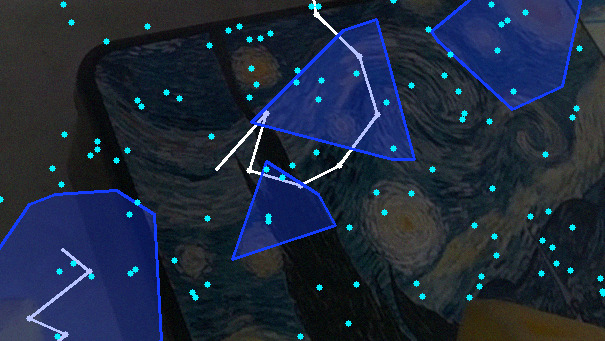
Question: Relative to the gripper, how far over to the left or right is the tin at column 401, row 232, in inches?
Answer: For the tin at column 401, row 232: 2.0 inches to the right.

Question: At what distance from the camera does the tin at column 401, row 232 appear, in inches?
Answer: Maybe 7.4 inches.

